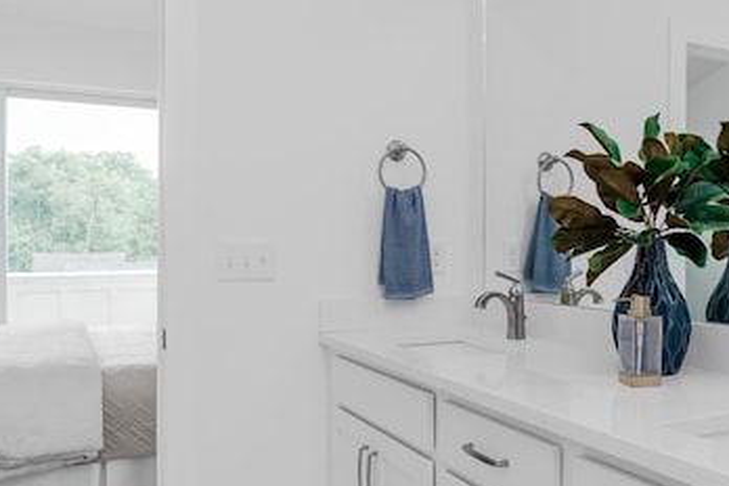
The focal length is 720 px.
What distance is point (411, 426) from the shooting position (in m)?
1.58

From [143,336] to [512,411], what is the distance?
3.26 m

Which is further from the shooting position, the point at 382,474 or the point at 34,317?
the point at 34,317

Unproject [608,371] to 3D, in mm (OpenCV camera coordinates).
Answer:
(523, 277, 1488)

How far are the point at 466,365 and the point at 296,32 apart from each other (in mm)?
1113

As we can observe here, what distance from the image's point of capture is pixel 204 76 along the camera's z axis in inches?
80.2

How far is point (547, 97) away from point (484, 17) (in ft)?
1.30

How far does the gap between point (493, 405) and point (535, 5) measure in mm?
1356

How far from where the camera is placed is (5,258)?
16.9 feet

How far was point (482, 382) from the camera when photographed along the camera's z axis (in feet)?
4.40

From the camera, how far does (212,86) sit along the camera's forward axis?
80.5 inches

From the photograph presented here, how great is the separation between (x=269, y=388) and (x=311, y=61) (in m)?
0.94

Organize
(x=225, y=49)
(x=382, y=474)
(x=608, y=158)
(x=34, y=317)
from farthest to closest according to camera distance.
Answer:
(x=34, y=317), (x=225, y=49), (x=382, y=474), (x=608, y=158)

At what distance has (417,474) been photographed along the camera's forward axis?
154 centimetres

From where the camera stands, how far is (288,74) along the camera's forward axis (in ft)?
6.97

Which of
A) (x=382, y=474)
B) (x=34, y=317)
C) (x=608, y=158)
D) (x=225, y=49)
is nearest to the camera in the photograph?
(x=608, y=158)

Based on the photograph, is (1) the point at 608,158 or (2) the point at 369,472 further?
(2) the point at 369,472

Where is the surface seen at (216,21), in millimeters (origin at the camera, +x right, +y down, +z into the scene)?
(-389, -596, 2054)

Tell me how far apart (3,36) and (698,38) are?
4.66m

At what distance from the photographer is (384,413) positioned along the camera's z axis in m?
1.73

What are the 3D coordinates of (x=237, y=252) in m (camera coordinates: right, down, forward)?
(-0.34, 0.03, 2.06)

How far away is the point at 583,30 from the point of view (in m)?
1.97

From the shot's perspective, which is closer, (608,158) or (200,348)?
(608,158)
